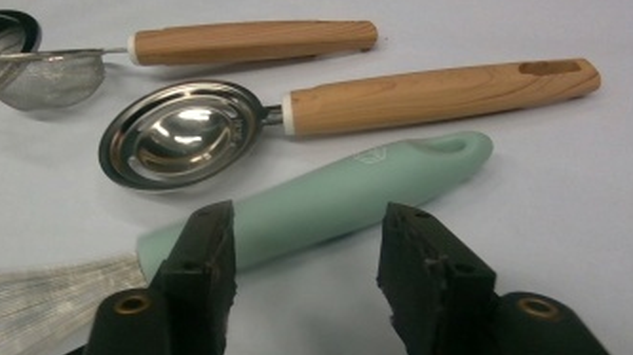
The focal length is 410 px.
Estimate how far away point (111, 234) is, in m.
0.171
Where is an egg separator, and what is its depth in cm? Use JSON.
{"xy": [179, 133], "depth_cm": 18.2}
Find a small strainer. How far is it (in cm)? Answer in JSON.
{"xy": [40, 76], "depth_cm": 20.0}
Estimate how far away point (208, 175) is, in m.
0.163
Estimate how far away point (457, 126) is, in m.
0.171
